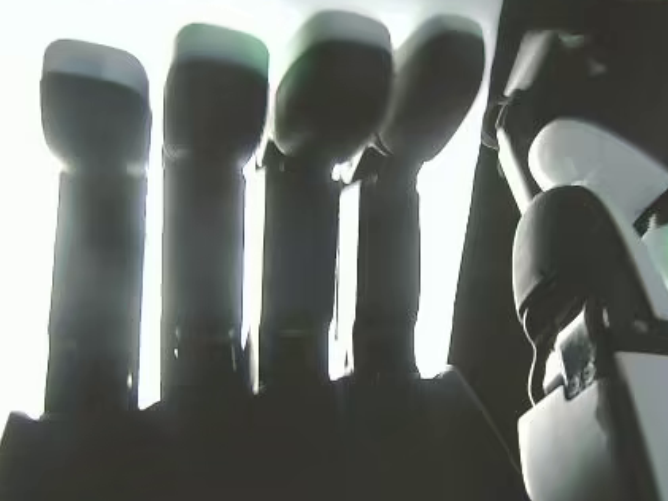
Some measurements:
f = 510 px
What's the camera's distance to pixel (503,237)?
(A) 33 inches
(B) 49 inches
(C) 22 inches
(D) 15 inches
C
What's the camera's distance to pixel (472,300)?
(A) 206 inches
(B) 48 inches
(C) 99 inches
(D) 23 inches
D
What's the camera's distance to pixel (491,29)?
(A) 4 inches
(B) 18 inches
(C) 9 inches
B
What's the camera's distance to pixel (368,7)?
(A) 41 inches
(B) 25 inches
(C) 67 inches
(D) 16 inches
D
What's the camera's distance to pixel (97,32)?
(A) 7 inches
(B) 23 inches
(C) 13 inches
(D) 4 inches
C
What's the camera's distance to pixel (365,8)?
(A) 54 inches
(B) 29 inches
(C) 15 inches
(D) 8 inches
C
